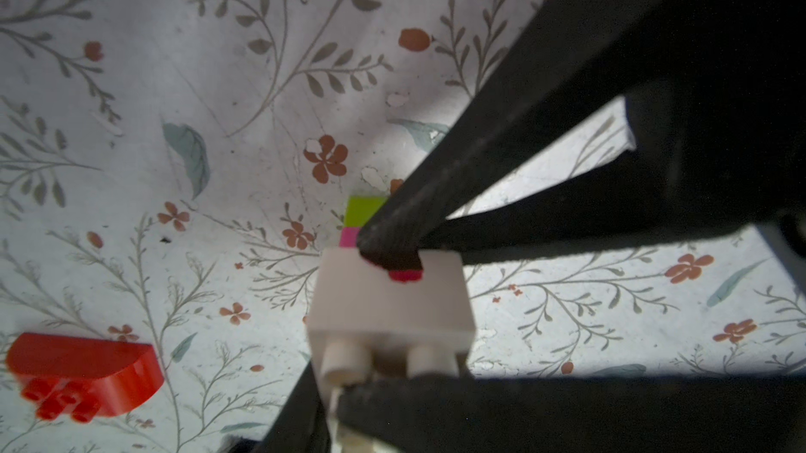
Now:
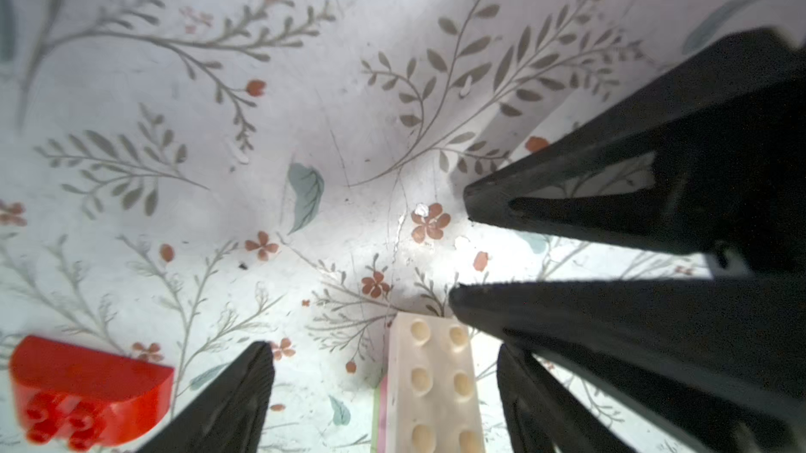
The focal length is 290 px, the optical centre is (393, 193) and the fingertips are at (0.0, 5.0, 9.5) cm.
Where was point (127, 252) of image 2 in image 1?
[62, 245]
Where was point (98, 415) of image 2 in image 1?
[89, 391]
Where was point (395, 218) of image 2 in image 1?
[289, 161]
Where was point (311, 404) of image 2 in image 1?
[286, 361]
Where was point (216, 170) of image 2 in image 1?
[99, 149]
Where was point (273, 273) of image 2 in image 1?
[196, 241]
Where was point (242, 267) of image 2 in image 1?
[166, 241]
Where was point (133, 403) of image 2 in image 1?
[116, 377]
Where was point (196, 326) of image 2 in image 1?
[152, 304]
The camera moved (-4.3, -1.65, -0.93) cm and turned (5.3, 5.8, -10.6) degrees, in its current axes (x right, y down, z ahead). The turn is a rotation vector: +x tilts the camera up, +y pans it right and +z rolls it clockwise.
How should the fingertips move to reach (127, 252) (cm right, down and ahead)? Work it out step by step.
Same point in image 1: (62, 245)
Lens distortion: small
With the camera's turn undone = (62, 245) rotated by (-5.3, -5.8, 10.6) degrees = (-27, 207)
Parallax in x = -27 − 127 = -154 px
Pixels from centre = -27 − 393 = -420 px
Depth = (focal length × move right − pixels from centre × move ahead) / parallax = (290 × (-4.3) − (-420) × (-0.93)) / (-154) = (-1247 − 390.6) / (-154) = -1637.6 / (-154) = 10.6 cm
Right of the camera ≈ -9.7 cm
Down from the camera ≈ 2.0 cm
Offset = (right, down, depth) − fingertips = (-9.7, 2.0, 10.6) − (0.0, 5.0, 9.5) = (-9.7, -3.0, 1.1) cm
Between the fingers? no
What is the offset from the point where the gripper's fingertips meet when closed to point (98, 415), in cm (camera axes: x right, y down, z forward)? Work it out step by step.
Same point in image 1: (89, 391)
Lens distortion: small
With the camera's turn undone = (89, 391) rotated by (-5.3, -5.8, 10.6) degrees = (-48, 387)
Parallax in x = -48 − 98 = -146 px
Pixels from centre = -48 − 393 = -441 px
Depth = (focal length × move right − pixels from centre × move ahead) / parallax = (290 × (-4.3) − (-441) × (-0.93)) / (-146) = (-1247 − 410.13) / (-146) = -1657.13 / (-146) = 11.4 cm
Right of the camera ≈ -11.6 cm
Down from the camera ≈ 8.3 cm
Offset = (right, down, depth) − fingertips = (-11.6, 8.3, 11.4) − (0.0, 5.0, 9.5) = (-11.6, 3.3, 1.9) cm
Between the fingers? no
